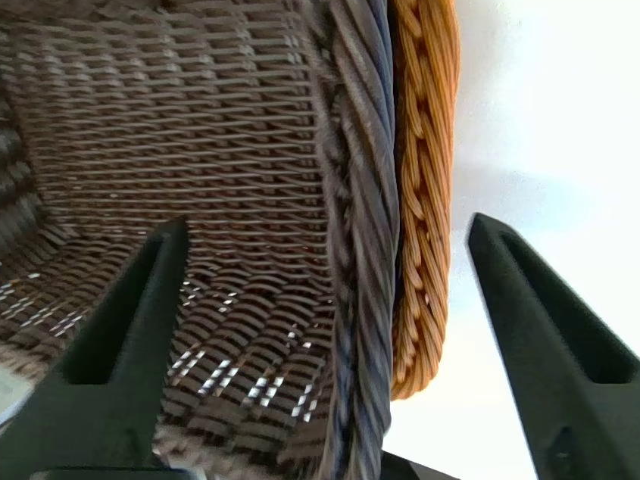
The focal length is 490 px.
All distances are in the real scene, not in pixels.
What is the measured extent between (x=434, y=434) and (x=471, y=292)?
117mm

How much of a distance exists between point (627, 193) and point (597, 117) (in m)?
0.038

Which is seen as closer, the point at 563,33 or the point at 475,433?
the point at 563,33

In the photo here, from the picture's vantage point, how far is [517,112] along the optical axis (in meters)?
0.242

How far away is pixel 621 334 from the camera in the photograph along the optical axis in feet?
0.862

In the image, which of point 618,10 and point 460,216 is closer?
point 618,10

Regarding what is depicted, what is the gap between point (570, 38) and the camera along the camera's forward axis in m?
0.222

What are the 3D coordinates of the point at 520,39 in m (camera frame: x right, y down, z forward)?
(0.090, -0.090, 0.229)

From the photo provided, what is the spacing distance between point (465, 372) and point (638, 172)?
0.489 ft

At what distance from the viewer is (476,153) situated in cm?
25.7

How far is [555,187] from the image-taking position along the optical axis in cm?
24.8

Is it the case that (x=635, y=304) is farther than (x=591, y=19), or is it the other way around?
(x=635, y=304)

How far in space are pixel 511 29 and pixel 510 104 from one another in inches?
1.29

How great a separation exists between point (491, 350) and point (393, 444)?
115mm

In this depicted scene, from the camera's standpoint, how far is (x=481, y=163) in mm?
258

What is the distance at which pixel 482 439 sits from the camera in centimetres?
32.5

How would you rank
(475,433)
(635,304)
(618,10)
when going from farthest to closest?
(475,433)
(635,304)
(618,10)

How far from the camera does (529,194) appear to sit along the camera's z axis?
0.255m

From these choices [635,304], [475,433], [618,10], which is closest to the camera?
[618,10]

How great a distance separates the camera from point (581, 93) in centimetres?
22.8

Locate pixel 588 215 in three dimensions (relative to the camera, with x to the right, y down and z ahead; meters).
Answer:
(0.129, -0.012, 0.247)

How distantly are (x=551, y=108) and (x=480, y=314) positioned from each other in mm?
119

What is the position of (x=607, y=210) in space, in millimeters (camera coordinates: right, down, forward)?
(136, -14, 243)
